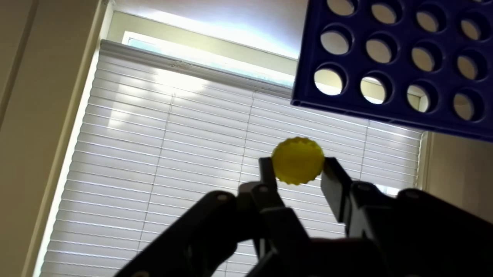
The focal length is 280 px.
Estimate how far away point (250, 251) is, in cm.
68.2
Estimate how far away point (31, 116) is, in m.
0.581
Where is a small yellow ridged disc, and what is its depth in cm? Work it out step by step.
Location: (297, 157)
Edges: (293, 137), (302, 183)
Apparent size = √((302 - 293)² + (183 - 137)²) = 47 px
True size ≈ 2.6 cm
Distance = focal length · true size / apparent size = 280 · 2.6 / 47 = 15.5 cm
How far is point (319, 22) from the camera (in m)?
0.219
